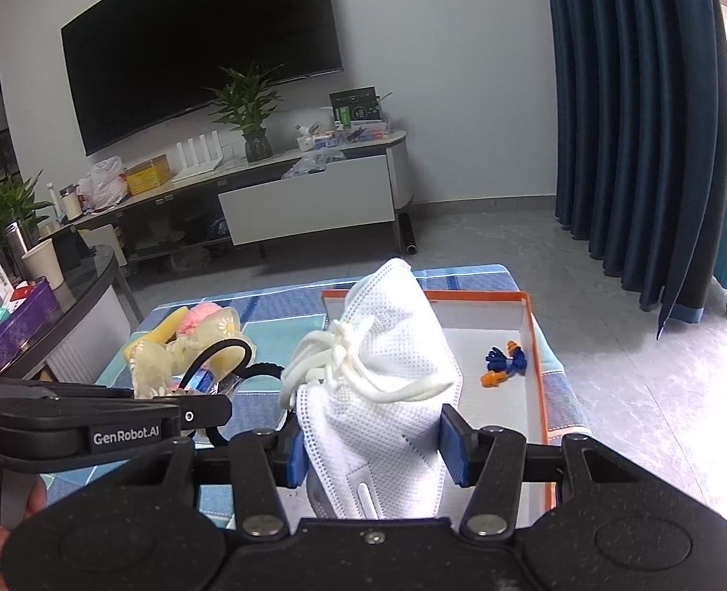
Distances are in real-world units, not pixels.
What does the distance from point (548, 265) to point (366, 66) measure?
108.0 centimetres

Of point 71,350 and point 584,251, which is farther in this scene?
point 584,251

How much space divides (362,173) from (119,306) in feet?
2.743

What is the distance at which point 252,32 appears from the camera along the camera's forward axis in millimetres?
1261

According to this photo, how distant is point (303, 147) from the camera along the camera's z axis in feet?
4.407

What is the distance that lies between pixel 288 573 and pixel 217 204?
62.76 inches

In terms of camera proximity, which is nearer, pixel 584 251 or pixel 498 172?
pixel 584 251

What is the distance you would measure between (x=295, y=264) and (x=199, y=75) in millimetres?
954

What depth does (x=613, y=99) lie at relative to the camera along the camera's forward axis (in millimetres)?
924

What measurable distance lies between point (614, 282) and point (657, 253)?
25.9cm

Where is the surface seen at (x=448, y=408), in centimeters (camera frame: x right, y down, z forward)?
(2.8, 3.7, 12.1)

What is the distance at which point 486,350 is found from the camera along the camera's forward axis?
380 mm

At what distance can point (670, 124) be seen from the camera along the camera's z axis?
2.220ft

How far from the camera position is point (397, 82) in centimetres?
143.8

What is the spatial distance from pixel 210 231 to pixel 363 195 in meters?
0.695

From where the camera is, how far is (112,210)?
55.33 inches

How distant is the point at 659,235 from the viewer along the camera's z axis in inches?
32.80

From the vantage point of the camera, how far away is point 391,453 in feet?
0.381

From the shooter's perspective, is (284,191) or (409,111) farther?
(409,111)

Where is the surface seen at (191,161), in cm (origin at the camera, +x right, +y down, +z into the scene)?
(-80.1, -63.3, 159.1)

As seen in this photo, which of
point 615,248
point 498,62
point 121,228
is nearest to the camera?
point 615,248

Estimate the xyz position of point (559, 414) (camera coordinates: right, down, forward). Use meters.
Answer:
(0.170, 0.101, 0.293)

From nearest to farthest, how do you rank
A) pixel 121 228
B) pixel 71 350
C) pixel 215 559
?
1. pixel 215 559
2. pixel 71 350
3. pixel 121 228
